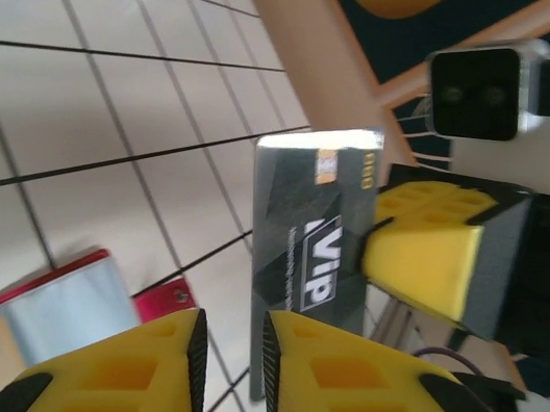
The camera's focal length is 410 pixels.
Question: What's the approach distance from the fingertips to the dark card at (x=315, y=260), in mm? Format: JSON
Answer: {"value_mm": 38}

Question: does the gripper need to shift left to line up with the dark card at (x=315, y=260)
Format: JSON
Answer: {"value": false}

